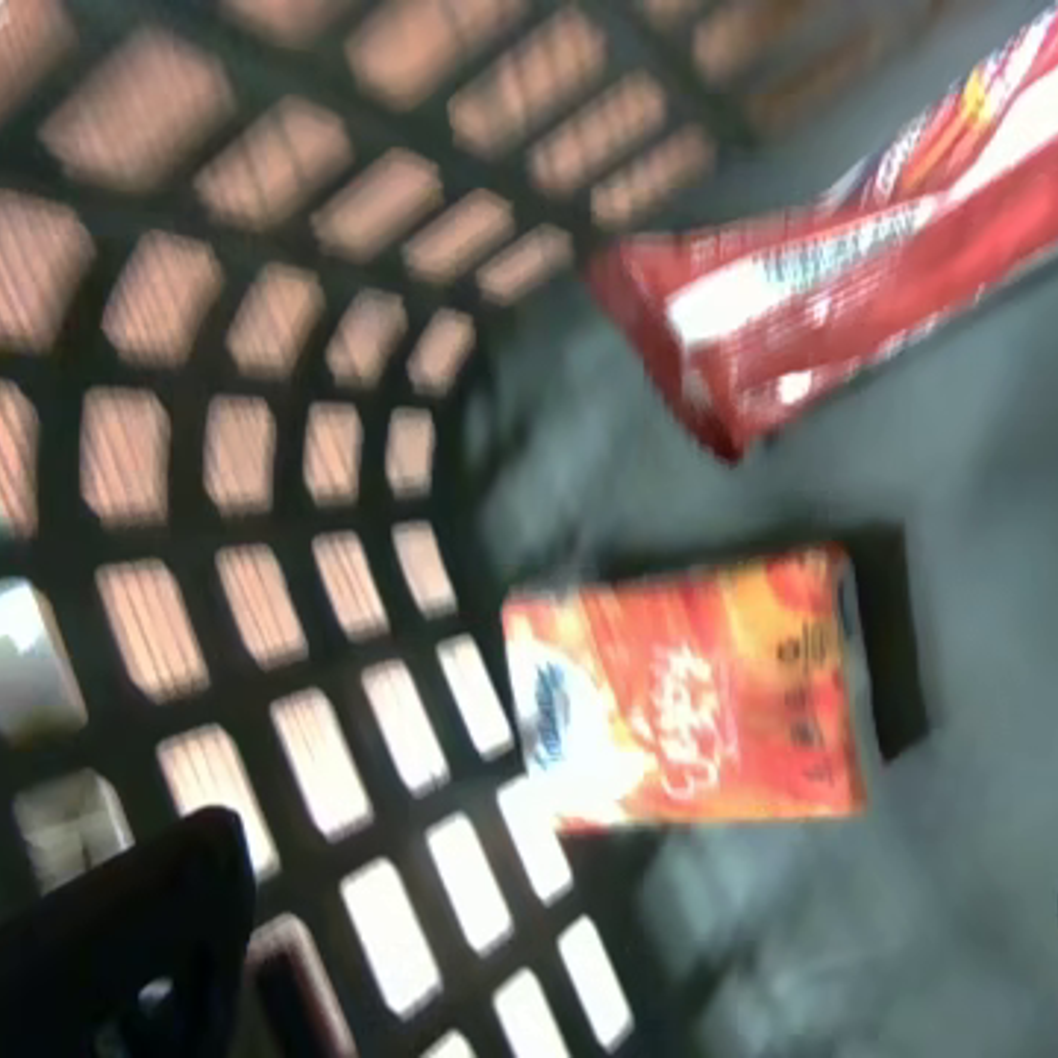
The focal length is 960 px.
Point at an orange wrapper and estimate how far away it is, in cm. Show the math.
Location: (686, 674)
Opposite edges: (521, 726), (861, 676)
Size in pixels = sqrt((861 - 521)^2 + (726 - 676)^2) = 344 px
Actual size ≈ 7.3 cm
Depth = focal length * actual size / size in pixels = 960 * 7.3 / 344 = 20.4 cm
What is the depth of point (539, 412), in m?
0.233
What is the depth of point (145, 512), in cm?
16.5
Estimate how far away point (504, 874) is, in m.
0.207
